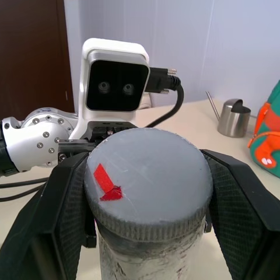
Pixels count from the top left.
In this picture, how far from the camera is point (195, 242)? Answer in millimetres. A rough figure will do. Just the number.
86
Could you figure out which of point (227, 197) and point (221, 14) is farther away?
point (221, 14)
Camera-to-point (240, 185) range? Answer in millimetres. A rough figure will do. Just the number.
69
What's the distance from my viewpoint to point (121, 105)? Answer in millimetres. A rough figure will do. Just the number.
167
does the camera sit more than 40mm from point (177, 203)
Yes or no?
Yes.
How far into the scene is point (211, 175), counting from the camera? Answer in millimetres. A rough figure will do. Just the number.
88
